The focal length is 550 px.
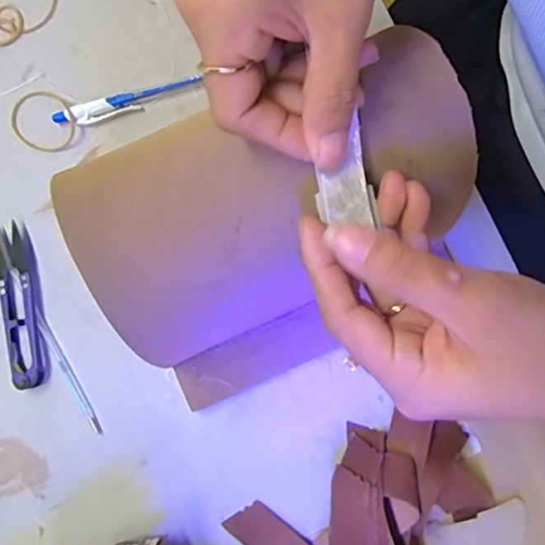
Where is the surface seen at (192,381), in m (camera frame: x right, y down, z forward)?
(-0.048, 0.066, 0.333)

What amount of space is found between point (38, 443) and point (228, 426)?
0.115m

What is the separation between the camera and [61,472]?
0.337 meters

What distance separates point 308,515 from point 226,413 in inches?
3.04

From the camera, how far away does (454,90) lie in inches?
9.36

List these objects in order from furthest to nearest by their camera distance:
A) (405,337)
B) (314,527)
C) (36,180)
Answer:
(36,180) > (314,527) > (405,337)

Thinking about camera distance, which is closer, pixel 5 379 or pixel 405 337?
pixel 405 337

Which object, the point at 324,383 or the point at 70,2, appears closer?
the point at 324,383

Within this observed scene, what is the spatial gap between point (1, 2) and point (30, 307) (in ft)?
0.705

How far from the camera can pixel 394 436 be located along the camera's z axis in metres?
0.324

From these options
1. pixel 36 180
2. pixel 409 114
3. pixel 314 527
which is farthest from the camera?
pixel 36 180

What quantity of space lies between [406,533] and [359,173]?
204mm

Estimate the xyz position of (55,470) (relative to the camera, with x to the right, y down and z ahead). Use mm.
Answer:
(-130, 119, 337)

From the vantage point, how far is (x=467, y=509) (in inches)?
12.66

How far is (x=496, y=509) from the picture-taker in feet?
1.051

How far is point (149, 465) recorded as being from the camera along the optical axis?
33.6 cm

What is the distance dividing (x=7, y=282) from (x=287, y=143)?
0.226 m

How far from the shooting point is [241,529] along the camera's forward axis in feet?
1.082

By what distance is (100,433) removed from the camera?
1.112 ft

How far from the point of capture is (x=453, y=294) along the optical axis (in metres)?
0.185

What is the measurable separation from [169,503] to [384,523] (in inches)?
4.99

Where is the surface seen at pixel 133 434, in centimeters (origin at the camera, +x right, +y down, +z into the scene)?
(-8.4, 9.8, 33.9)

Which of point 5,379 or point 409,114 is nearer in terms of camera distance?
point 409,114
